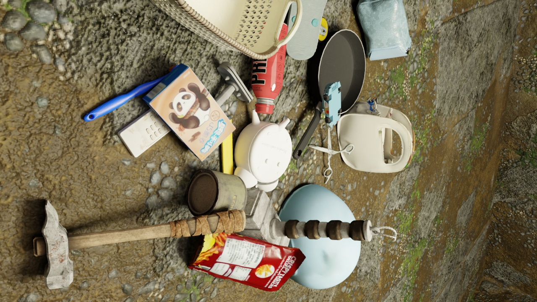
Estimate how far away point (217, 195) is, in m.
0.682
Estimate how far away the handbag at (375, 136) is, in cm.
102.1
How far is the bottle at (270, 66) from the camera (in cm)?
75.5
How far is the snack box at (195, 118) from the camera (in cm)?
65.2
